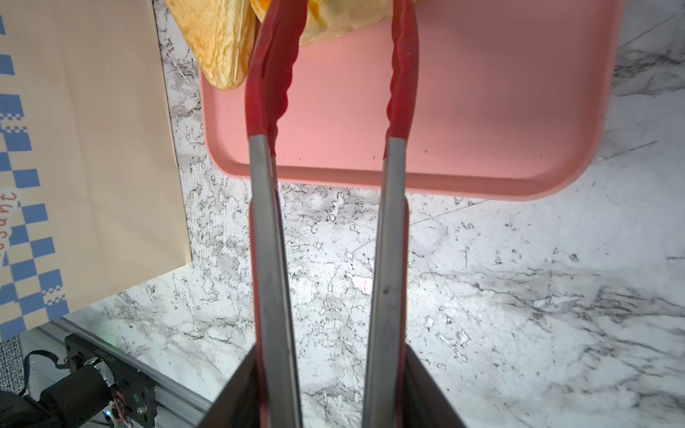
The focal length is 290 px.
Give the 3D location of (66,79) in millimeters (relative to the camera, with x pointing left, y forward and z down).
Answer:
(206, 201, -94)

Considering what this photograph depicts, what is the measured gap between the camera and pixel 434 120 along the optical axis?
18.0cm

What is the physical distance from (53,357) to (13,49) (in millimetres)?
511

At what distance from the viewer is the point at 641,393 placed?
174 millimetres

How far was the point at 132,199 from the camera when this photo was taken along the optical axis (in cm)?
24.6

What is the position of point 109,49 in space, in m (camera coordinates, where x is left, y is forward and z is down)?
(0.194, 0.224, -0.128)

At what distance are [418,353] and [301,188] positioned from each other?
0.149 metres

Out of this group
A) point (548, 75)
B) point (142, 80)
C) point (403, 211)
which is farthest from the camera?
point (142, 80)

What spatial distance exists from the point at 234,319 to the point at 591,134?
311 millimetres

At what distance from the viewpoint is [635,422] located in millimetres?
178

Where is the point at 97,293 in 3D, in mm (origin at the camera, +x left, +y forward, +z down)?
(199, 229, 60)

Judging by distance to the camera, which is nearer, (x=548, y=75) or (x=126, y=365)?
(x=548, y=75)

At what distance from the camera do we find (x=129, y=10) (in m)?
0.236

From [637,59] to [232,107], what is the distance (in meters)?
0.259

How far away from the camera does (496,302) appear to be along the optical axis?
0.193 m

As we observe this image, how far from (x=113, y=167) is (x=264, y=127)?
0.684 feet

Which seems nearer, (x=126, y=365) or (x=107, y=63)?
(x=107, y=63)

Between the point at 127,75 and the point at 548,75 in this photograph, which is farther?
the point at 127,75

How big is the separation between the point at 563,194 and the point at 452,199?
0.058 m

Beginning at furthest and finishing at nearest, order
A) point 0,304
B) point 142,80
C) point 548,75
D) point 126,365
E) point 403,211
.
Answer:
point 126,365, point 142,80, point 0,304, point 548,75, point 403,211

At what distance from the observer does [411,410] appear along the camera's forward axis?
77mm

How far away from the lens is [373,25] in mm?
181

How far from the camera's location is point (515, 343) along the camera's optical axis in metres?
0.194
